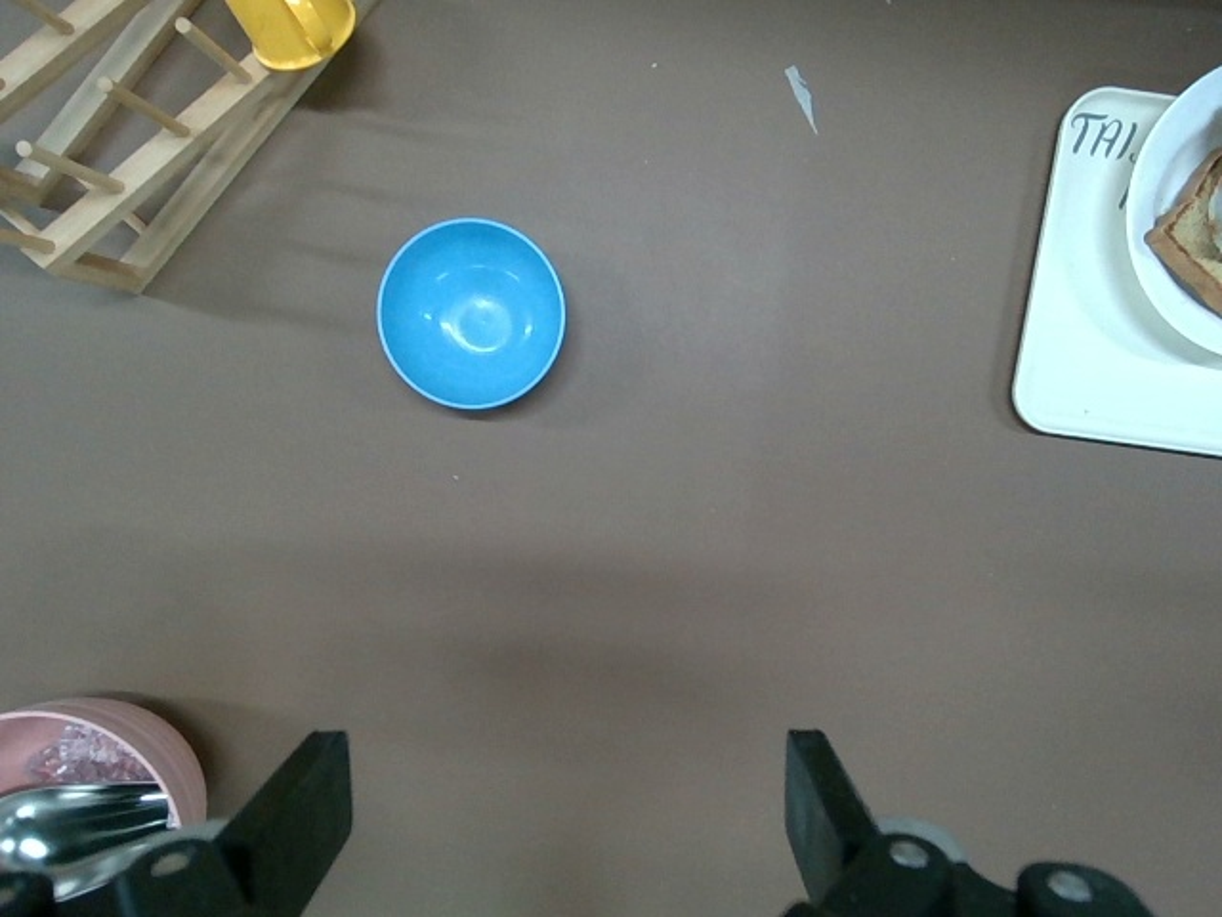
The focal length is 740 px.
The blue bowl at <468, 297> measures 0.13 meters across.
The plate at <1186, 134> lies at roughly 0.57 meters from the camera.
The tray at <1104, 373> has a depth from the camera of 0.59 meters.
